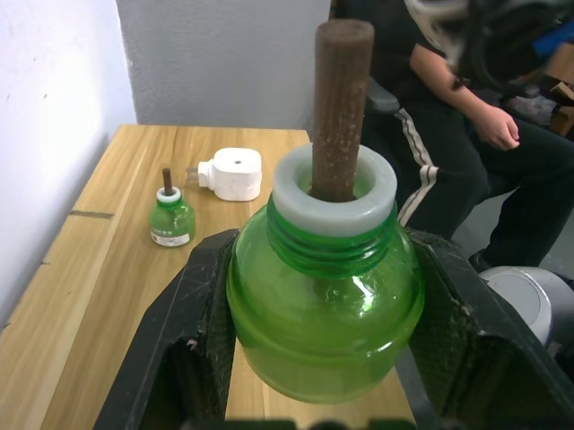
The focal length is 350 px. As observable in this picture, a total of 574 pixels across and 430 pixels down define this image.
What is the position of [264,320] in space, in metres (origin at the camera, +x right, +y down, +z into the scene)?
(-0.004, 0.021, 0.068)

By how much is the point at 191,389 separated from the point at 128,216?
33.5 cm

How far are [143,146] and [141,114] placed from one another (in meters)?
0.258

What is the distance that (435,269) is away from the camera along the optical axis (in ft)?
0.232

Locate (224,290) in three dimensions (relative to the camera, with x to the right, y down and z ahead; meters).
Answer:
(-0.012, 0.016, 0.073)

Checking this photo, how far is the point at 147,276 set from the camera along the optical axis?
0.303m

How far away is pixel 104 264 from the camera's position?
1.019 ft

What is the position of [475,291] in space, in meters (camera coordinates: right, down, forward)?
(0.036, 0.015, 0.065)

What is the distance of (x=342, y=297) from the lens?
0.064 m

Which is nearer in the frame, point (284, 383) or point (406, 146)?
point (284, 383)

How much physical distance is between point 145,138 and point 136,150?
0.131ft

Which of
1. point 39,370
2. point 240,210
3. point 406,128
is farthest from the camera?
point 406,128

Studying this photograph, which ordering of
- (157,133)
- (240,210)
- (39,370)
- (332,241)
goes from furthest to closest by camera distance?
1. (157,133)
2. (240,210)
3. (39,370)
4. (332,241)

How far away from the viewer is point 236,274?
72 mm

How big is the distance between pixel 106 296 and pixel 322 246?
0.276 m

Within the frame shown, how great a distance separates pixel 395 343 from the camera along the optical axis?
2.71 inches

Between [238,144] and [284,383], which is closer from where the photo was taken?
[284,383]

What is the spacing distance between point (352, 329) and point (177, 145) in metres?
0.463

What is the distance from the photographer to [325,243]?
60mm

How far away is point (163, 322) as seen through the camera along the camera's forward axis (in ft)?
0.202

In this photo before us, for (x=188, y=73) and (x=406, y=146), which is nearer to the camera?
(x=188, y=73)

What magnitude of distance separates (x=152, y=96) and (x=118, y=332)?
546 millimetres

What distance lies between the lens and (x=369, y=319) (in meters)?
0.066
